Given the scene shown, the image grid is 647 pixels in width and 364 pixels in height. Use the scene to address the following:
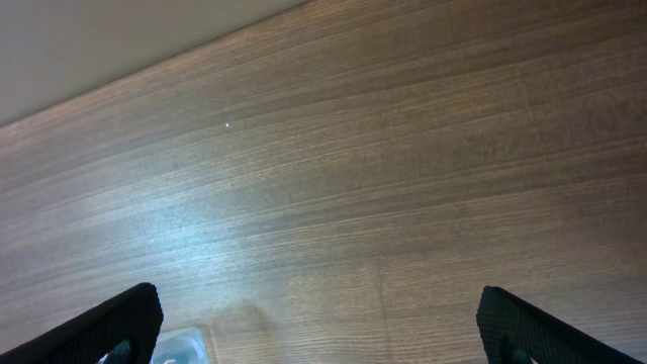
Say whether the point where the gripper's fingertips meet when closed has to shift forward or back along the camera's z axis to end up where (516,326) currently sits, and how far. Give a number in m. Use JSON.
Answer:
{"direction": "back", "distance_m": 0.017}

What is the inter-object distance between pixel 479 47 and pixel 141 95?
390mm

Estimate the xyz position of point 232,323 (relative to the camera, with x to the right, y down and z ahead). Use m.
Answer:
(-0.095, 0.153, 0.350)

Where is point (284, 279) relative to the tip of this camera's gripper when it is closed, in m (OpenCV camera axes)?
(-0.037, 0.068, 0.245)

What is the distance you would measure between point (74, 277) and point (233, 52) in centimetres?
34.5

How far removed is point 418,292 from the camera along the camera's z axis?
306mm

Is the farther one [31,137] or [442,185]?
[31,137]

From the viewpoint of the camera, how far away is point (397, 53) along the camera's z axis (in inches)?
13.03

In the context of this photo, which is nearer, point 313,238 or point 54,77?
point 313,238

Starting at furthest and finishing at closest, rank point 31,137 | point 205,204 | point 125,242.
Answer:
point 31,137
point 125,242
point 205,204

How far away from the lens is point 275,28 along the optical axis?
36.8 cm

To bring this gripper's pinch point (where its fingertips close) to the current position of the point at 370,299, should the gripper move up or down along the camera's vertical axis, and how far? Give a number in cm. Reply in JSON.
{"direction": "down", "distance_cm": 8.0}

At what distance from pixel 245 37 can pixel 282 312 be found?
0.308 meters

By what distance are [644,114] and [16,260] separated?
71.9cm

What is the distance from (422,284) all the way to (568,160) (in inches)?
6.67

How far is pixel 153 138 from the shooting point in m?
0.398

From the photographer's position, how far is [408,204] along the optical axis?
31.5 centimetres

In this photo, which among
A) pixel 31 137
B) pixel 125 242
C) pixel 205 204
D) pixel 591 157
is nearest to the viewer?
pixel 591 157

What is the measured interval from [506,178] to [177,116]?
362 millimetres

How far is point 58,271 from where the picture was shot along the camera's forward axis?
417 mm

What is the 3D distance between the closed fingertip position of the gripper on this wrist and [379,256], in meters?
0.234

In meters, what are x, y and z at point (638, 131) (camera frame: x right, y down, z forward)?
(0.268, -0.041, 0.274)

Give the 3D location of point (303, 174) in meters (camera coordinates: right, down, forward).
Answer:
(-0.018, -0.007, 0.345)

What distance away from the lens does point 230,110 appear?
1.227 ft

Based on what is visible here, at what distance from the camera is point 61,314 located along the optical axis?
0.410 metres

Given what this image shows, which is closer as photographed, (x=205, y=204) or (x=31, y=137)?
(x=205, y=204)

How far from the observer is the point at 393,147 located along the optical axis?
0.324 meters
